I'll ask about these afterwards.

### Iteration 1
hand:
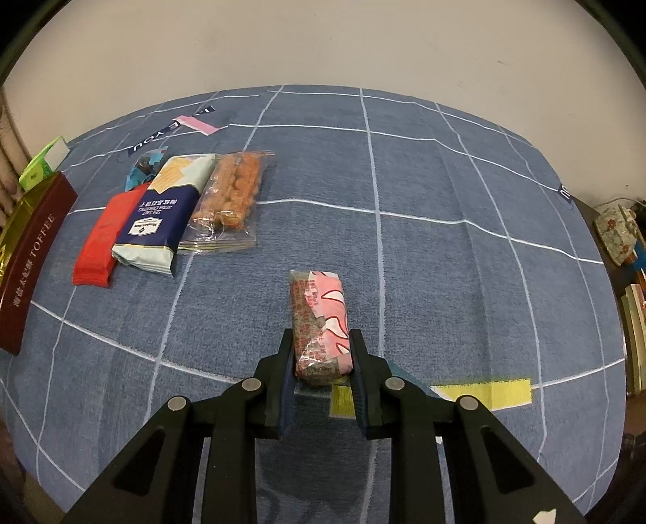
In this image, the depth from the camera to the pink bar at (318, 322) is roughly 106 millimetres.

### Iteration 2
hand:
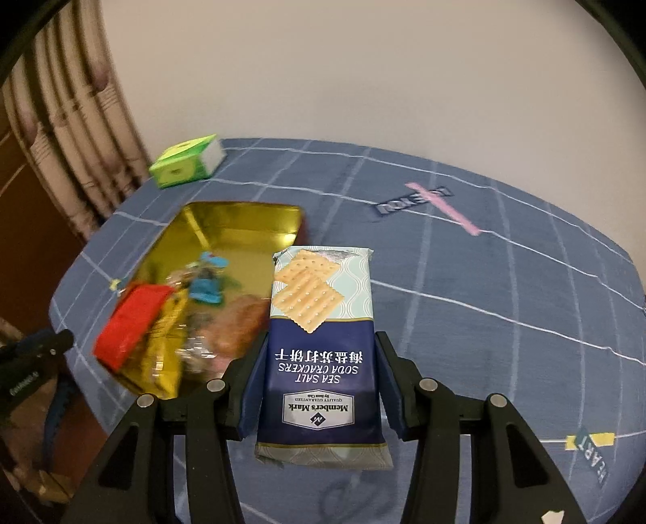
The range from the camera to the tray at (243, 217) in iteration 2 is 298 millimetres.
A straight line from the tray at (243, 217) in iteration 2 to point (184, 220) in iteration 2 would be 87 millimetres long.
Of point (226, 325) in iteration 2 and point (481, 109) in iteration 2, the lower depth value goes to point (226, 325) in iteration 2.
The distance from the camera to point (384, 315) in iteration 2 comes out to 232 millimetres.
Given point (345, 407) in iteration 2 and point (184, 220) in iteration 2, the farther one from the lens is point (184, 220) in iteration 2.
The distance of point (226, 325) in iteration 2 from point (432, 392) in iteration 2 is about 168 millimetres.
